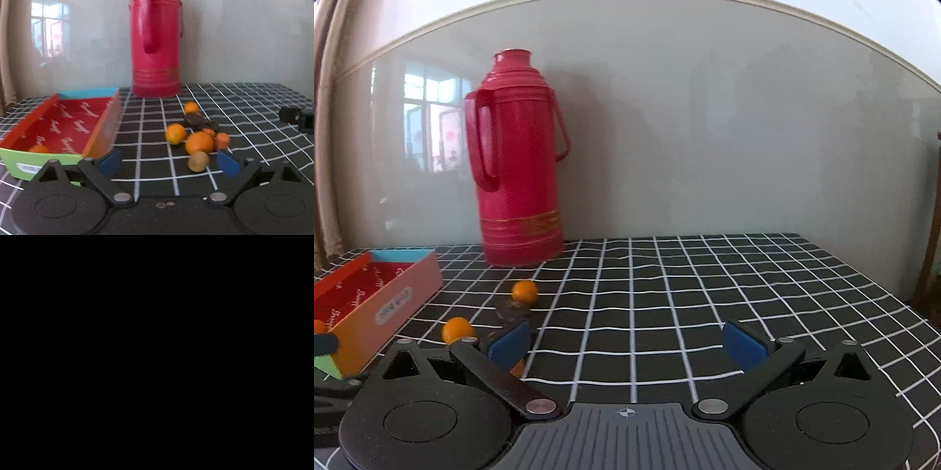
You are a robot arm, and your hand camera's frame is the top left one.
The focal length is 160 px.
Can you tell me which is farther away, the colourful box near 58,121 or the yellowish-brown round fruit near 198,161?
colourful box
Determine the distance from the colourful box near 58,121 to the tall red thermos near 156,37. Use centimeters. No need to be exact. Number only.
32
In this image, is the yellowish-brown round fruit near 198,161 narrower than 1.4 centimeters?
No.
